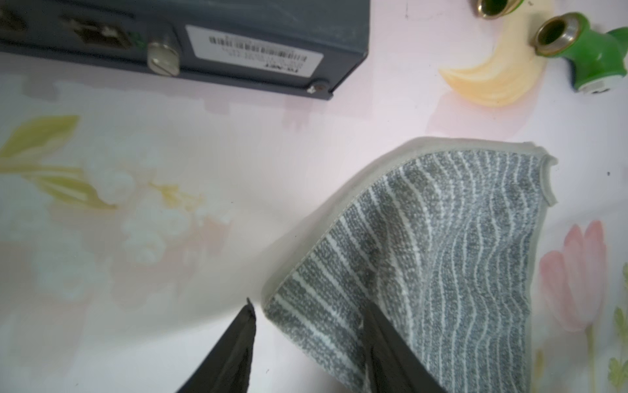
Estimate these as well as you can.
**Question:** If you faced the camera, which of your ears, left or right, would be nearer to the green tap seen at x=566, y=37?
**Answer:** left

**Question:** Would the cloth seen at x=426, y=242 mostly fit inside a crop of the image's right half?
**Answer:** yes

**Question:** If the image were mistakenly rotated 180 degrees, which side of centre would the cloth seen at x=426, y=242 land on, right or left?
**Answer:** left

